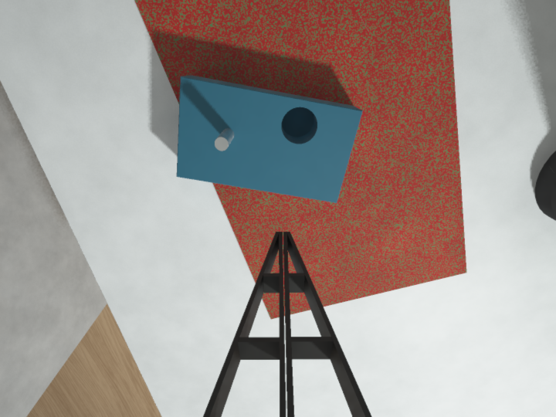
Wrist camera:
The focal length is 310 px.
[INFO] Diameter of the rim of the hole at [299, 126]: 1 inch
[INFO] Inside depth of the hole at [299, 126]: 1 inch
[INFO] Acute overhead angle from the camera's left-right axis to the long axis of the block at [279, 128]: 10 degrees
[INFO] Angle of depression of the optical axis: 65 degrees
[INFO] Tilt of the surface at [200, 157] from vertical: 90 degrees
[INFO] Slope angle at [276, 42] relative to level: 0 degrees
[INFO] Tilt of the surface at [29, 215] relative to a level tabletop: 90 degrees
